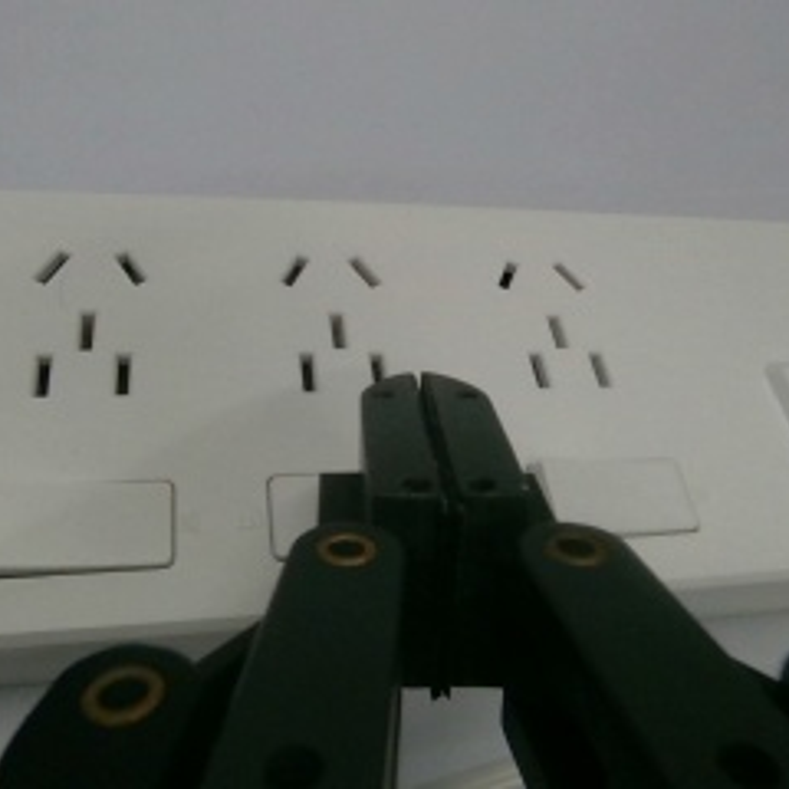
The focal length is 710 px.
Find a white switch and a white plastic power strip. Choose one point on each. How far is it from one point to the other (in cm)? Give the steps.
White switch: pixel (67, 527), depth ≈ 10.2 cm
White plastic power strip: pixel (67, 369), depth ≈ 11.7 cm
Offset in the image plane ≈ 2.4 cm
Depth offset = 11.7 − 10.2 = 1.5 cm
Distance = √(offset in the image plane² + depth offset²) = √(2.4² + 1.5²) = 2.8 cm
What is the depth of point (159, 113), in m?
0.190
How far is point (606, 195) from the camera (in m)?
0.202
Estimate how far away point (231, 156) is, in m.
0.186
